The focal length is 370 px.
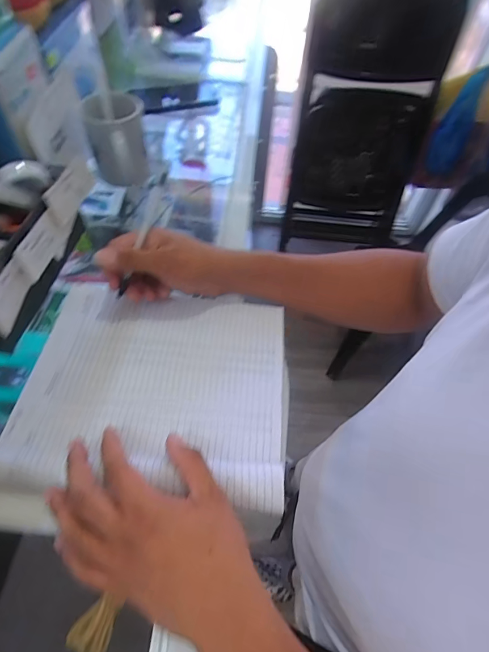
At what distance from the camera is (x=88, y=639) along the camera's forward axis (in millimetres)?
393

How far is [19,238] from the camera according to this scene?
1.164ft

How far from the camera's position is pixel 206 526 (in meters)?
0.259

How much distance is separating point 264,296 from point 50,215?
24.9 cm

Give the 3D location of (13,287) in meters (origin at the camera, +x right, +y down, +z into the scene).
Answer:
(-0.223, -0.038, 0.354)

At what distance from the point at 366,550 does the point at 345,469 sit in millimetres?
67

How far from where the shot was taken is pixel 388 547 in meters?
0.230

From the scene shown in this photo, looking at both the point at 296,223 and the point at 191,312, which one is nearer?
the point at 191,312

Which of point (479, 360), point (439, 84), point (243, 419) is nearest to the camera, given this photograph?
point (479, 360)

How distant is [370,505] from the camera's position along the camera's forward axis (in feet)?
0.852

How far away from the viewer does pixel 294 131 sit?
131.4 cm

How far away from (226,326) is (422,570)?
275 mm

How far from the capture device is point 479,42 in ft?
5.040

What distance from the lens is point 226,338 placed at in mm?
401

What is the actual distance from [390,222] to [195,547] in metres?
1.672

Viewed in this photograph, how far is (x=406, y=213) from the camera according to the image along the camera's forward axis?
204.7 centimetres

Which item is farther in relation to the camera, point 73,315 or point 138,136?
point 138,136

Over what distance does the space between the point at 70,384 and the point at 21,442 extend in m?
0.064

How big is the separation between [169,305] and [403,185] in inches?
56.13

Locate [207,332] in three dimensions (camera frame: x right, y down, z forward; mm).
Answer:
(-41, 7, 405)

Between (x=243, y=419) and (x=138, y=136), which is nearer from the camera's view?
(x=243, y=419)

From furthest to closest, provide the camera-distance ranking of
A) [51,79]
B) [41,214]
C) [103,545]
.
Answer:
[51,79], [41,214], [103,545]

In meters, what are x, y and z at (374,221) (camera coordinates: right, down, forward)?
(0.591, -0.478, 1.675)
